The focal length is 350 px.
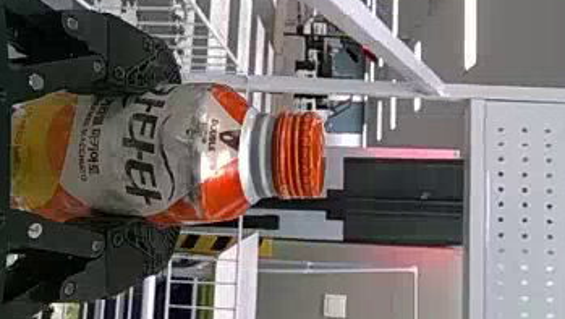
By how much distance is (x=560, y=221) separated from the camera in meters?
0.348

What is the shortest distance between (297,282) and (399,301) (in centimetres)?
57.2

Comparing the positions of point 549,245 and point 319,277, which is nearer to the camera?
point 549,245

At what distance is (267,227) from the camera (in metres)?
1.565

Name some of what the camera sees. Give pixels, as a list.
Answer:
- orange bottle (148, 153)

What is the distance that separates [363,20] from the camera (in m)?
0.219

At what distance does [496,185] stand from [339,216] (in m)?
0.914

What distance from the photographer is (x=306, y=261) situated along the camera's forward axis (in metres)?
2.021

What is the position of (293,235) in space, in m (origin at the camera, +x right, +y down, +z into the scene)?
(0.070, 0.442, 2.048)

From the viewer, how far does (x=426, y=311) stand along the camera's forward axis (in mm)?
1869

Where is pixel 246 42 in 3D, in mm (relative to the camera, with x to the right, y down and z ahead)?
(-426, -1423, 4288)

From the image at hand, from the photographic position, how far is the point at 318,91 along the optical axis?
0.388m

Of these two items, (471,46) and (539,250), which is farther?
(471,46)

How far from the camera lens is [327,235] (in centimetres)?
201.8

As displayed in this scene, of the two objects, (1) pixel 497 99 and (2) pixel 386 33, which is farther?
(1) pixel 497 99

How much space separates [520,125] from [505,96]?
35mm

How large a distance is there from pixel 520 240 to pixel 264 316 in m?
1.900

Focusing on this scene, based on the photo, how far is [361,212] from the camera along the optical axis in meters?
1.274
